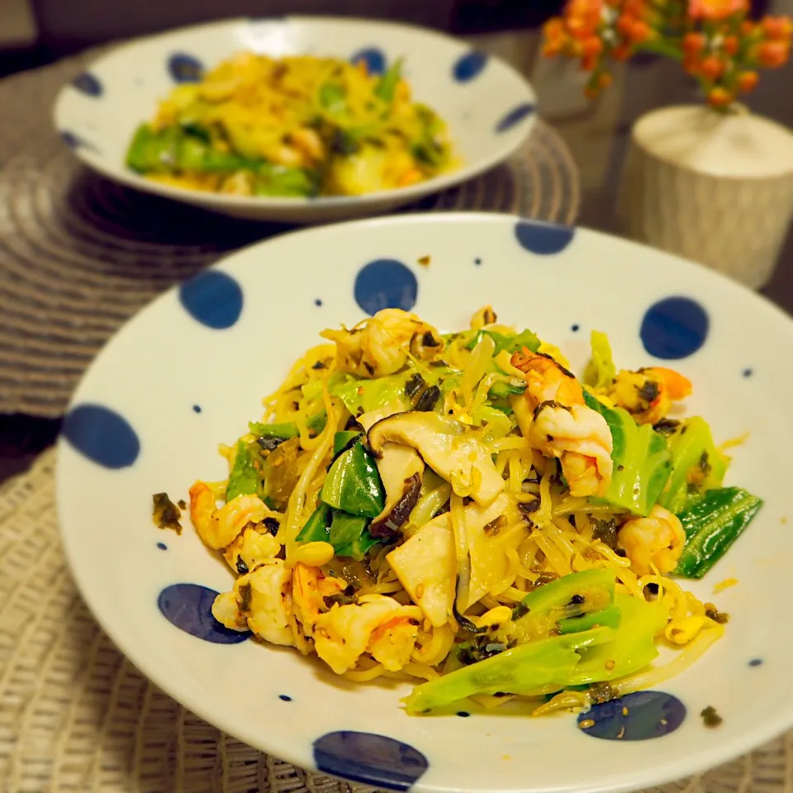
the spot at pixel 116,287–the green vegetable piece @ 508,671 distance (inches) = 10.7
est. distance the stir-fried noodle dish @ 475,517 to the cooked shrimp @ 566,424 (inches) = 1.5
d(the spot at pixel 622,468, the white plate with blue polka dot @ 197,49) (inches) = 16.9
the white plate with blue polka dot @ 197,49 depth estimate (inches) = 26.7
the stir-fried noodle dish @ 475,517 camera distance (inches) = 13.5
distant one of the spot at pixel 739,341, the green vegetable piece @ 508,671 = spot at pixel 739,341
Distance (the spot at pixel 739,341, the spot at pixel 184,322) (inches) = 7.4
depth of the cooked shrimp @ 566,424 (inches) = 13.3
